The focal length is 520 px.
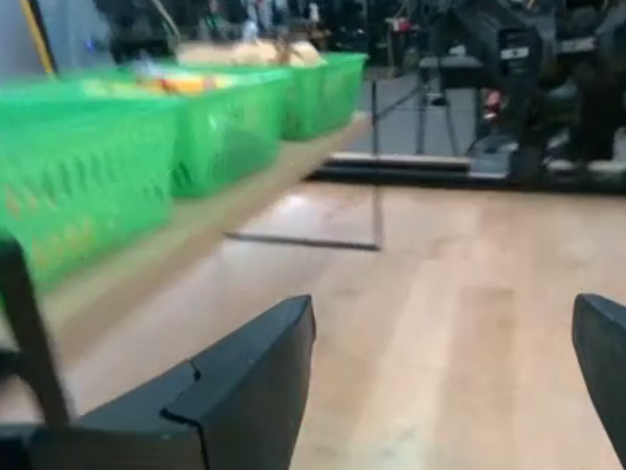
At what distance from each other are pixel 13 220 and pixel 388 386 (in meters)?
0.24

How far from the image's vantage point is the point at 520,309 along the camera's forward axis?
0.41m

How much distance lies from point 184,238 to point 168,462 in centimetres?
18.9

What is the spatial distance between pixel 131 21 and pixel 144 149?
3.75 m

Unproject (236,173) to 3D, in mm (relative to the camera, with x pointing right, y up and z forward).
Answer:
(-43, 35, 310)

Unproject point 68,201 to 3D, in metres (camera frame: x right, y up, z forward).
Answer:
(-0.084, 0.012, 0.197)

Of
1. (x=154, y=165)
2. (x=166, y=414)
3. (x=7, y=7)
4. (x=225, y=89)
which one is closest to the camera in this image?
(x=166, y=414)

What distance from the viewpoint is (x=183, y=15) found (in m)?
3.60

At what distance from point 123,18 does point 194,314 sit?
358.8 cm

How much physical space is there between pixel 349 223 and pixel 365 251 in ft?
0.25

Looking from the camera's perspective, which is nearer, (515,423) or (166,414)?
(166,414)

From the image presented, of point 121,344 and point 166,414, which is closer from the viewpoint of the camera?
point 166,414

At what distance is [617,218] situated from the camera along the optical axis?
0.56 m

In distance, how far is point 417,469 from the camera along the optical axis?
28.0 cm

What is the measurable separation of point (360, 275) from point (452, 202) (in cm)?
22.7

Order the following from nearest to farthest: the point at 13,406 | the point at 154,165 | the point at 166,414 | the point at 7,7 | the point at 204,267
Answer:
the point at 166,414 → the point at 154,165 → the point at 13,406 → the point at 204,267 → the point at 7,7

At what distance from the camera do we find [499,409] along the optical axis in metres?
0.31

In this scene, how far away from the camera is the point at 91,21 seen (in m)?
3.55

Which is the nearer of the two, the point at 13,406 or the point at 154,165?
the point at 154,165

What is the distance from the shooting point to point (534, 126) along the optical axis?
26.52 inches

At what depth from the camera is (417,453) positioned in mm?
290

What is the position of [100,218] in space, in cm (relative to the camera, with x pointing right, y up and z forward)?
(-8.0, 0.6, 21.5)

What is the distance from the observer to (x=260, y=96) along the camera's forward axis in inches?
12.63
